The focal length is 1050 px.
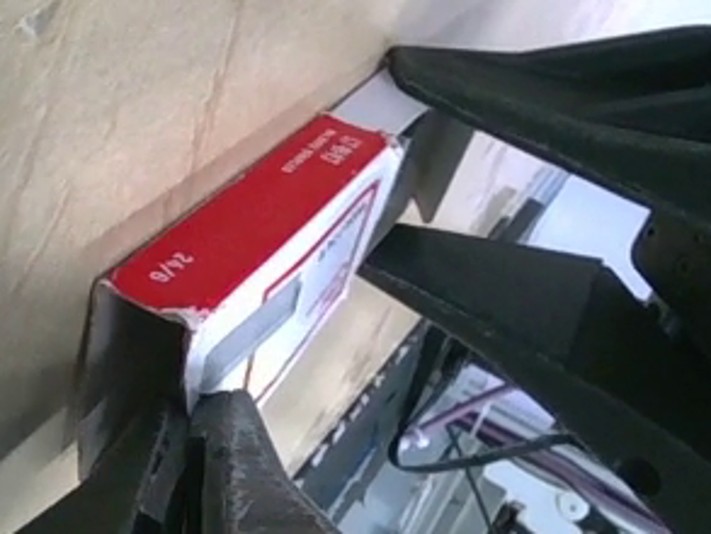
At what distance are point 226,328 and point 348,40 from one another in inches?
2.54

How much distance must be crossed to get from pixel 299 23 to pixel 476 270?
0.09m

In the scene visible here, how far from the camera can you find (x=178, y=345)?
0.14m

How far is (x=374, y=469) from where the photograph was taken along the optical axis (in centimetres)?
55.5

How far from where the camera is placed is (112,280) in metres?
0.14

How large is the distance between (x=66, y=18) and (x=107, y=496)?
0.05 meters

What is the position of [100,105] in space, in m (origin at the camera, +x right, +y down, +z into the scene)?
(-0.028, -0.018, 0.112)

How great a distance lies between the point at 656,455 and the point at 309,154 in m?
0.09

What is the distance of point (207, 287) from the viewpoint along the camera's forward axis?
0.14 m

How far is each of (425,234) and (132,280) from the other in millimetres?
108

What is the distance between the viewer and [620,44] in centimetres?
22.5

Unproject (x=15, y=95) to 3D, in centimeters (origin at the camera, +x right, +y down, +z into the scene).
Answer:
(-3.2, -1.6, 9.6)

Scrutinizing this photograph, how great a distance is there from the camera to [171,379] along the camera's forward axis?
0.14m

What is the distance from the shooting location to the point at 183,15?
120mm

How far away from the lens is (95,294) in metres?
0.14

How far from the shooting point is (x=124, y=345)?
0.462 feet

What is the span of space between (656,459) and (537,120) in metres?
0.07

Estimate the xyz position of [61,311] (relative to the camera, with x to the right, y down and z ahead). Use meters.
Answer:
(-0.038, 0.006, 0.130)
